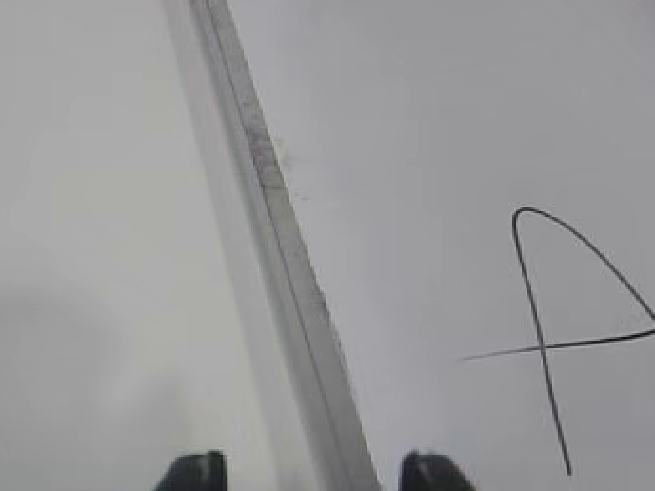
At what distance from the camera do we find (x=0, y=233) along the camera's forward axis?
1.345 ft

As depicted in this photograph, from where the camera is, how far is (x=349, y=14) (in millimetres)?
503

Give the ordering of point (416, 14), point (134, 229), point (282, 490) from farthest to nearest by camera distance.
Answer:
point (416, 14)
point (134, 229)
point (282, 490)

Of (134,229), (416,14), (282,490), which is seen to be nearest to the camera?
(282,490)

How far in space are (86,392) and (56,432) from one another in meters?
0.020

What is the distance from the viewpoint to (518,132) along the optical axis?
17.68 inches

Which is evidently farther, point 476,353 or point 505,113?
point 505,113

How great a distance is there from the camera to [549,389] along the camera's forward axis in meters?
0.363

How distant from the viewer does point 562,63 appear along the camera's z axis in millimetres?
478

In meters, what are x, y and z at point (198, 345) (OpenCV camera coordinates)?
(-0.052, 0.040, 0.375)

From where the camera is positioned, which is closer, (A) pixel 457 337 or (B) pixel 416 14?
(A) pixel 457 337

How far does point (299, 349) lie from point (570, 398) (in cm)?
10.6

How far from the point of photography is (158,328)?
0.380m

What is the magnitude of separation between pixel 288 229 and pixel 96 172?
0.097m

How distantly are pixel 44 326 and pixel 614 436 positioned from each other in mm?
227

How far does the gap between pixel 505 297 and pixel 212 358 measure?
12.3 cm

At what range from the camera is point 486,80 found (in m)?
0.471

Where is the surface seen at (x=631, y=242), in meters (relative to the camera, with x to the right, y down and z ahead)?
(0.130, -0.001, 0.408)

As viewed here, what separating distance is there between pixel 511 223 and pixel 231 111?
5.69 inches

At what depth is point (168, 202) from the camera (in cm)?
42.2

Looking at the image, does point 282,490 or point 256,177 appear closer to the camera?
point 282,490

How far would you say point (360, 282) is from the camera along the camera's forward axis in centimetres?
39.3

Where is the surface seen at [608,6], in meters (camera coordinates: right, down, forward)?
(0.148, -0.126, 0.507)
